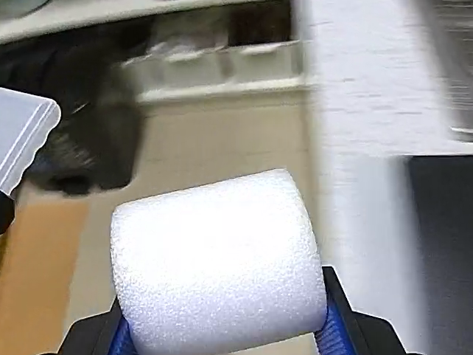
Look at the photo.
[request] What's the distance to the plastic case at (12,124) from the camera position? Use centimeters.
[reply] 18.2 centimeters.
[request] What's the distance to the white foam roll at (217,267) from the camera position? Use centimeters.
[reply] 9.6 centimeters.
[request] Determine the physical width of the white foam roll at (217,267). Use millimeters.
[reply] I'd estimate 46 millimeters.
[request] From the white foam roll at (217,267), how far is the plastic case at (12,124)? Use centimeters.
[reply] Looks like 13.3 centimeters.
